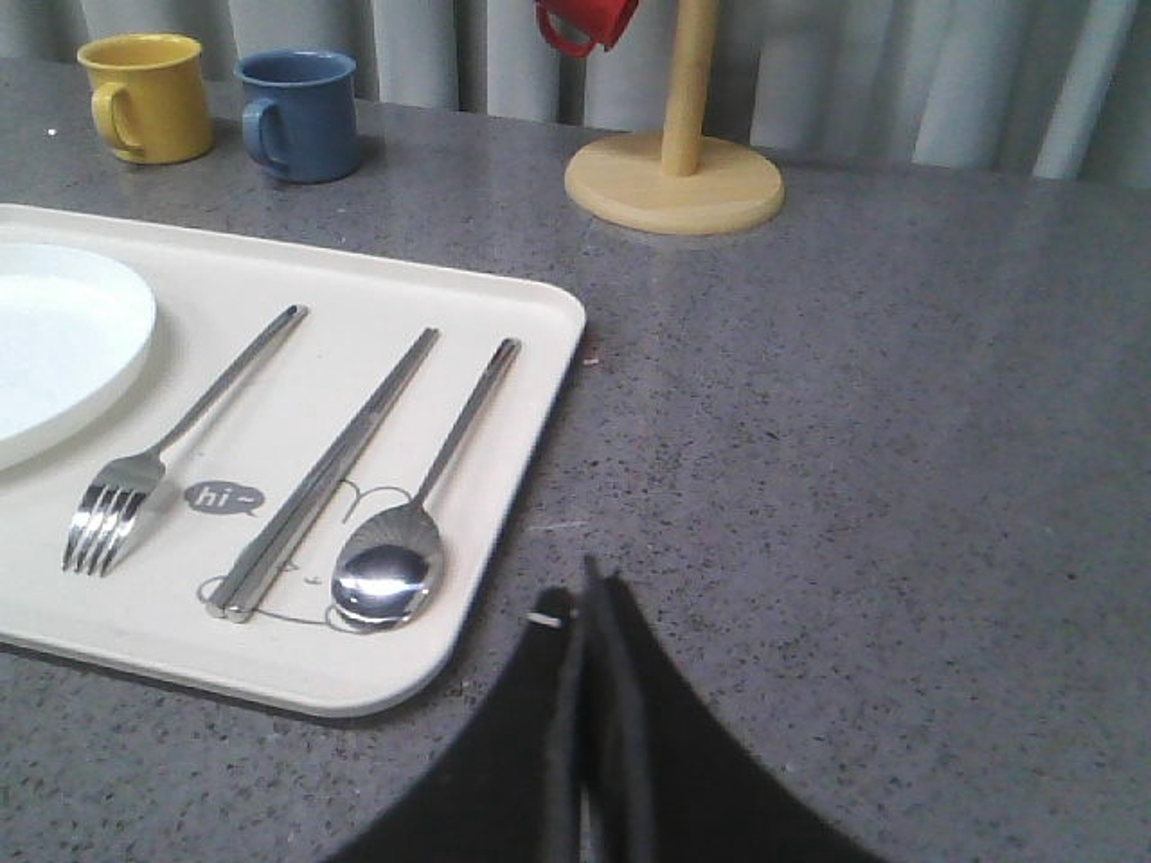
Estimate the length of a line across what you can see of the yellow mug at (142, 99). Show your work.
Real size ~ 7.1 cm
Endpoints: (91, 106), (204, 91)
Apparent size = sqrt((204 - 91)**2 + (106 - 91)**2) = 114 px
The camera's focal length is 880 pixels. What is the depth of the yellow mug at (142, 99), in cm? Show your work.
Depth = focal length * real size / apparent size = 880 * 7.1 / 114 = 54.8 cm
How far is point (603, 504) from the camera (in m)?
0.356
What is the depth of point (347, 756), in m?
0.267
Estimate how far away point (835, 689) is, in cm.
29.1
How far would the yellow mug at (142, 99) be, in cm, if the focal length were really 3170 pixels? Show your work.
Depth = focal length * real size / apparent size = 3170 * 7.1 / 114 = 197.4 cm
